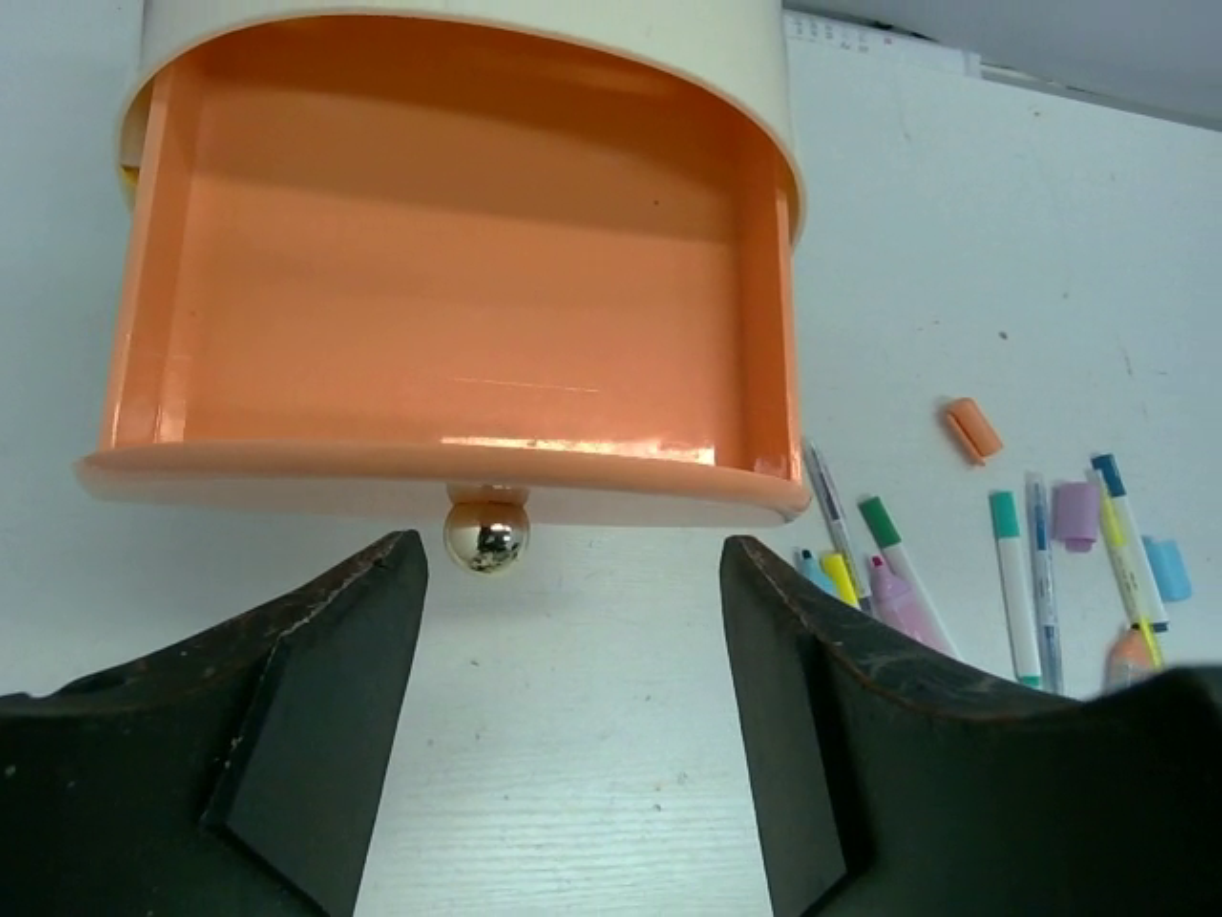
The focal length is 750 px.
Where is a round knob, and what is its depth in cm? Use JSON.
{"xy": [485, 533], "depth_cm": 19.2}
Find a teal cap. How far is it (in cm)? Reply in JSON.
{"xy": [1003, 507], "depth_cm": 48.4}
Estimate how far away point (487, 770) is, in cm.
37.3
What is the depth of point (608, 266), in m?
0.25
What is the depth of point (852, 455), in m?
0.47
